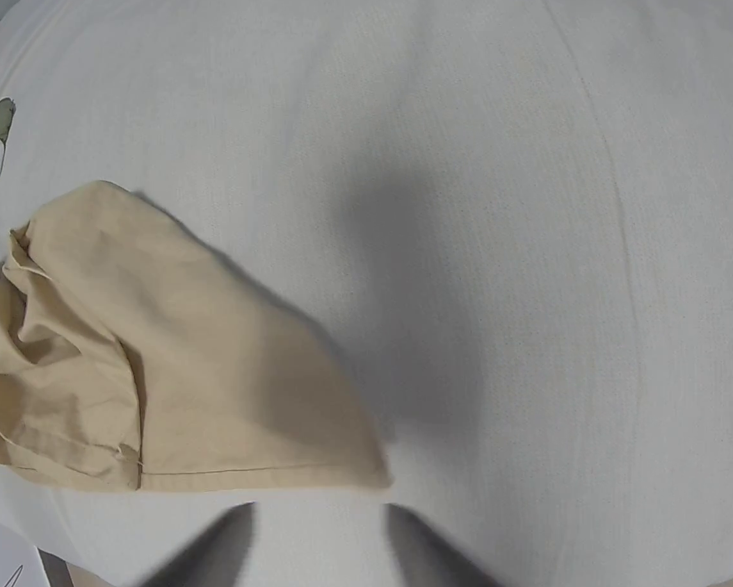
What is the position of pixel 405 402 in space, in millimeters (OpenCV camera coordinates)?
(19, 50, 150)

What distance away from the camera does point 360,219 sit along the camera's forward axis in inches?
6.42

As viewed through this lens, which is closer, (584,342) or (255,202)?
(584,342)

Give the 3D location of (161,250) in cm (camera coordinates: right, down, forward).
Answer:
(-12.3, -2.9, 18.0)

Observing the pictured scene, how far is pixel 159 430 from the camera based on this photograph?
172 millimetres

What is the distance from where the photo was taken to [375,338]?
156 mm

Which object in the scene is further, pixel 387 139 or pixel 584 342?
pixel 387 139

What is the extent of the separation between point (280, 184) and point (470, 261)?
106mm

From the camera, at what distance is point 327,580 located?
14.4 centimetres

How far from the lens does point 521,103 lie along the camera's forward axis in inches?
5.99

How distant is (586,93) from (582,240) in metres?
0.081

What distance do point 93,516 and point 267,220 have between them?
0.281 metres

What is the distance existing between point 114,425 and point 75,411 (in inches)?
1.90

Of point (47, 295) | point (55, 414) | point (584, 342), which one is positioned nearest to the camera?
point (584, 342)

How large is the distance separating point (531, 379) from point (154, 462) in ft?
0.734

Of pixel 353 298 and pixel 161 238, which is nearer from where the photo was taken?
pixel 353 298

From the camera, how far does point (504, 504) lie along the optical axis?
135 mm

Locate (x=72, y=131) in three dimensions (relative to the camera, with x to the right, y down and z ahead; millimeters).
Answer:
(-287, -176, 243)

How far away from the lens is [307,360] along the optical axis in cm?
15.4

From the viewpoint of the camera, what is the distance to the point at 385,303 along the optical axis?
0.513 feet

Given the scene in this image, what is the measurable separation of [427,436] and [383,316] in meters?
0.060

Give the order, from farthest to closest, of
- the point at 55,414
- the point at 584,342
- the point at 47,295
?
the point at 55,414
the point at 47,295
the point at 584,342

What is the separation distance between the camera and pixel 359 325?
0.158 metres
